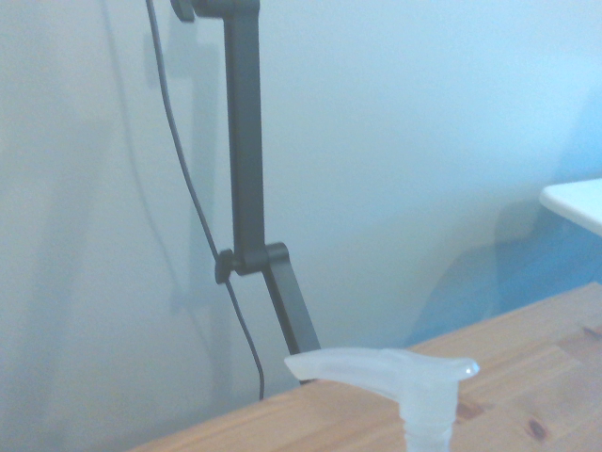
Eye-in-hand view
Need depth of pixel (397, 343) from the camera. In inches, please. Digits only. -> 42.9
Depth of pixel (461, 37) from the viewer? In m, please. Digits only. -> 0.788
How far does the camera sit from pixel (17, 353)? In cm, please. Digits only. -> 65.4
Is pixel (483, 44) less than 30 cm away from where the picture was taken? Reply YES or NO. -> NO.
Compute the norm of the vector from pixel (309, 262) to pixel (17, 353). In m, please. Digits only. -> 0.399
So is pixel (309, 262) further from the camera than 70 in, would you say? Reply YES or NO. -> NO.
